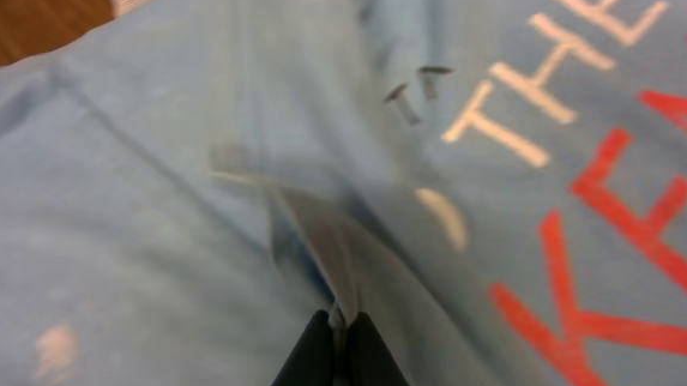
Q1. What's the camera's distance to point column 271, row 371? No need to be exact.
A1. 0.12 metres

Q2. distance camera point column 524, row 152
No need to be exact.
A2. 0.13 metres

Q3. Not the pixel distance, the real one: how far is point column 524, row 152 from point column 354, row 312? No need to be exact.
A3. 0.07 metres

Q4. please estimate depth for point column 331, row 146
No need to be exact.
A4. 0.13 metres

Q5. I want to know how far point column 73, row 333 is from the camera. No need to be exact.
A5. 0.12 metres

